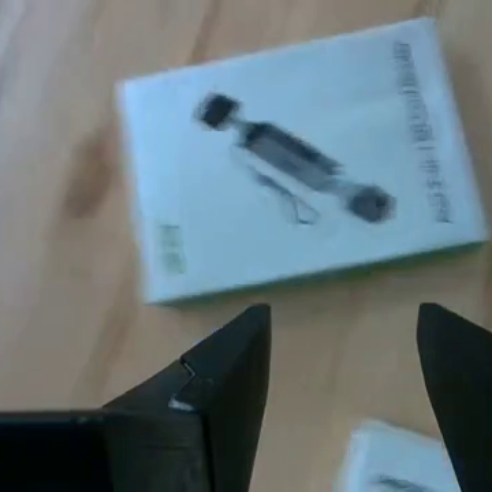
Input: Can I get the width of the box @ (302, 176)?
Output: 11.8cm.
